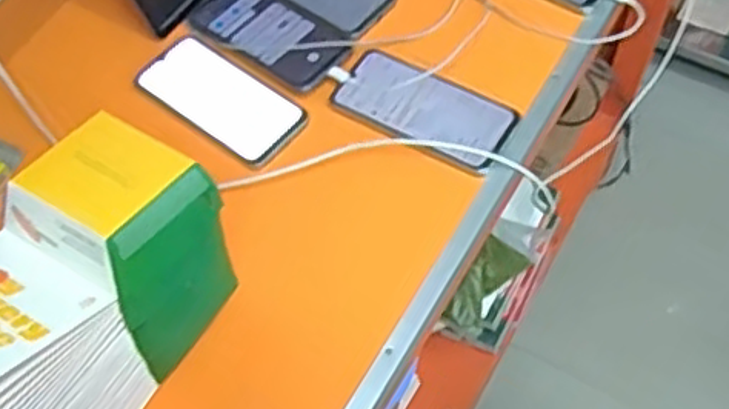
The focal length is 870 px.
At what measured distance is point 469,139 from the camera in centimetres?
79.4

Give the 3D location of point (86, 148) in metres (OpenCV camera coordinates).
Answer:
(-0.192, -0.039, 0.604)

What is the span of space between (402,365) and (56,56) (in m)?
0.471

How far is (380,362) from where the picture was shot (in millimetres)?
696

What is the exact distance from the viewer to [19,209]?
0.590 meters

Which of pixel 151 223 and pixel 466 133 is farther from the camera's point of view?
pixel 466 133

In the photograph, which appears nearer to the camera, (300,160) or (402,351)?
(402,351)

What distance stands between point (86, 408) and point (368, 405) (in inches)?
8.27

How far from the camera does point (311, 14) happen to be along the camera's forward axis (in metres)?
0.887

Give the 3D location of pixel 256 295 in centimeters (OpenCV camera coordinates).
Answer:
(-10.1, 8.5, 81.3)

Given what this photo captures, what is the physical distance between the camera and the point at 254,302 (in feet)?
2.666

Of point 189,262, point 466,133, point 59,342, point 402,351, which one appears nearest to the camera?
point 59,342

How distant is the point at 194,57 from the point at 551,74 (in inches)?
13.62

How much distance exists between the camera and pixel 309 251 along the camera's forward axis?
82.0 cm

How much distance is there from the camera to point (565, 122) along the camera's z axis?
4.698ft

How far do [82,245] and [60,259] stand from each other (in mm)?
21

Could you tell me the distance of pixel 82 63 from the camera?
86.3 centimetres

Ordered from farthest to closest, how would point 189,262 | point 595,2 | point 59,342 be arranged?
point 595,2 > point 189,262 > point 59,342

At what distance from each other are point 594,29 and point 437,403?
65.7cm

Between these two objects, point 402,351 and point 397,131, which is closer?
point 402,351

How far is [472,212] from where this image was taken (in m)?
0.757

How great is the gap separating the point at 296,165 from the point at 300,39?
15.0 centimetres

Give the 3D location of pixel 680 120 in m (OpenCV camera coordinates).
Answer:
(0.676, -0.179, 1.877)
